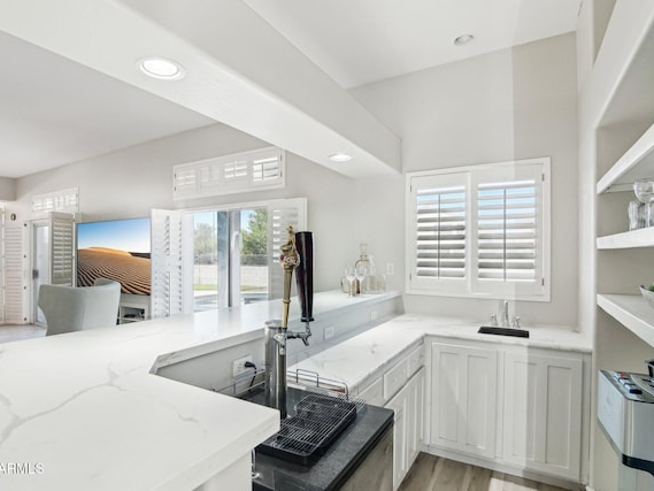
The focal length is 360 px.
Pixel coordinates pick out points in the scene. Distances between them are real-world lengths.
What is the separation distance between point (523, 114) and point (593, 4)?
0.85 meters

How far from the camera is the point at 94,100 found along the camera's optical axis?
3806 mm

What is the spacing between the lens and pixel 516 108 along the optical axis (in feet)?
9.59

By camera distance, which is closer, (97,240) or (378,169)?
(378,169)

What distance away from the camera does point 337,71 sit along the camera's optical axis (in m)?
3.37

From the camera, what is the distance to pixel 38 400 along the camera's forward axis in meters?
0.93

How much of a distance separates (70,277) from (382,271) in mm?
5792

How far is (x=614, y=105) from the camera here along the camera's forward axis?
1.75m

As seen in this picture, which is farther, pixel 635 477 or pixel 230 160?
pixel 230 160

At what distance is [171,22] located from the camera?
122cm

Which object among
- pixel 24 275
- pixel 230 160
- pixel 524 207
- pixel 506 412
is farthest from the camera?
pixel 24 275

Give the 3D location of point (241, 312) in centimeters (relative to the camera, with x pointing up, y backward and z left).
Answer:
(-42, -228, 54)

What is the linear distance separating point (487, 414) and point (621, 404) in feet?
4.22

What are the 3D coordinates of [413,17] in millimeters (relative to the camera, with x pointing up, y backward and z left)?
(1636, -2581, -620)

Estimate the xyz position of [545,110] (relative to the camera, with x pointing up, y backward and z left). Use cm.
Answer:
(106, -282, -172)

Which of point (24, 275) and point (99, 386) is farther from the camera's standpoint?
point (24, 275)

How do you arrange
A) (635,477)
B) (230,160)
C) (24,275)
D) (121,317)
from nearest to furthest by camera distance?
(635,477) < (230,160) < (121,317) < (24,275)

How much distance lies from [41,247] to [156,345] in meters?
7.26

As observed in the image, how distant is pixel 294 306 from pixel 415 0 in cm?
224

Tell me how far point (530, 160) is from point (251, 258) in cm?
334

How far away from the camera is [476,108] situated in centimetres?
309

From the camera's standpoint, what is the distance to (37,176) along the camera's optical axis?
22.7ft

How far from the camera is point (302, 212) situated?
387 cm
